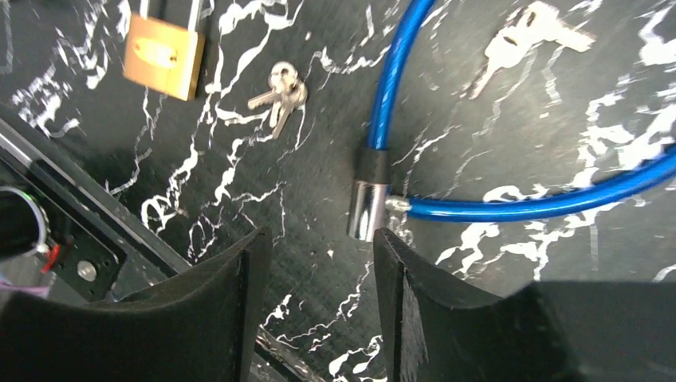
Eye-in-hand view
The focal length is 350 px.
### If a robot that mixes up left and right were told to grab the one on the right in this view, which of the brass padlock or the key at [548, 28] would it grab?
The brass padlock.

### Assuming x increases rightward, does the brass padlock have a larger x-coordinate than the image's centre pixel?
No.

